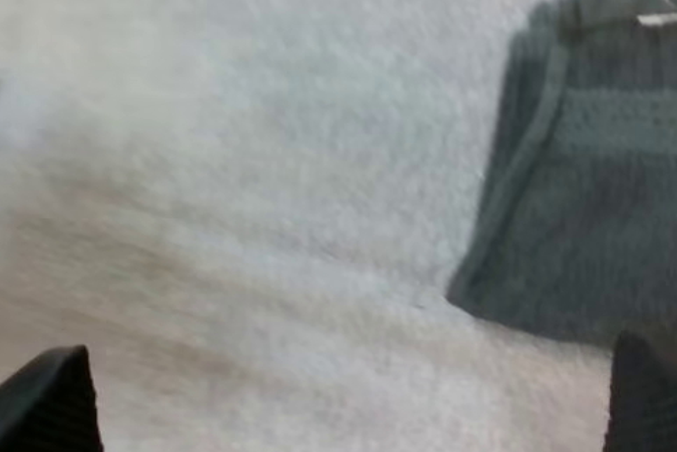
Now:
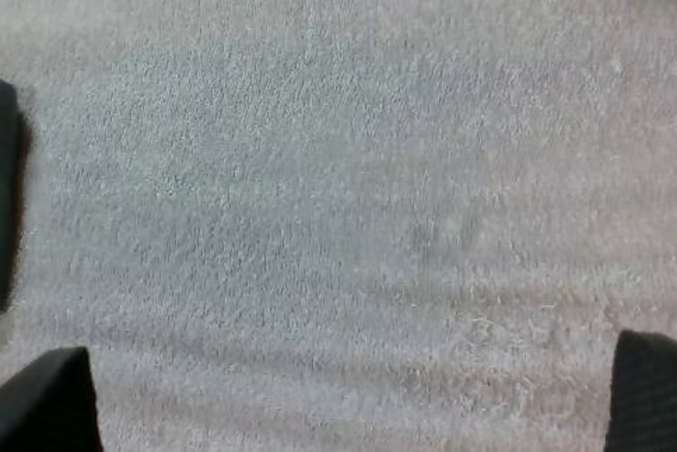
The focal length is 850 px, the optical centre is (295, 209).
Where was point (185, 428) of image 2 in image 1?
[414, 363]
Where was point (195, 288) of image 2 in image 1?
[427, 209]
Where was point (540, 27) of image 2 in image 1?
out of view
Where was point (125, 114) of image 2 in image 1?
[349, 2]
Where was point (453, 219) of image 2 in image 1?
out of view
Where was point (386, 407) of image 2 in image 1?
hidden
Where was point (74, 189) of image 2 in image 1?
[292, 87]
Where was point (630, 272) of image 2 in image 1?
out of view
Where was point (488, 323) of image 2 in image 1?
out of view
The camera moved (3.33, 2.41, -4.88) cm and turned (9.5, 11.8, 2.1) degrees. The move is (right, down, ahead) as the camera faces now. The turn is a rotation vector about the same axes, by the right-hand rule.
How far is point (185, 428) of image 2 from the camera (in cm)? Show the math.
Match in image 1: (414, 363)
Lens distortion: small
With the camera's turn undone = (414, 363) rotated by (-9.5, -11.8, -2.1) degrees = (248, 511)
Parallax in y = 511 - 428 = 83 px
Pixels from centre = 511 - 209 = 302 px
Depth = (focal length · move down - pixels from centre · move ahead) / parallax = (850 · 2.41 - 302 · (-4.88)) / 83 = (2048.5 - (-1473.76)) / 83 = 3522.26 / 83 = 42.4 cm
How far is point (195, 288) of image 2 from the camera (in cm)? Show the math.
Match in image 1: (427, 209)
Lens distortion: small
With the camera's turn undone = (427, 209) rotated by (-9.5, -11.8, -2.1) degrees = (254, 349)
Parallax in y = 349 - 288 = 61 px
Pixels from centre = 349 - 209 = 140 px
Depth = (focal length · move down - pixels from centre · move ahead) / parallax = (850 · 2.41 - 140 · (-4.88)) / 61 = (2048.5 - (-683.2)) / 61 = 2731.7 / 61 = 44.8 cm
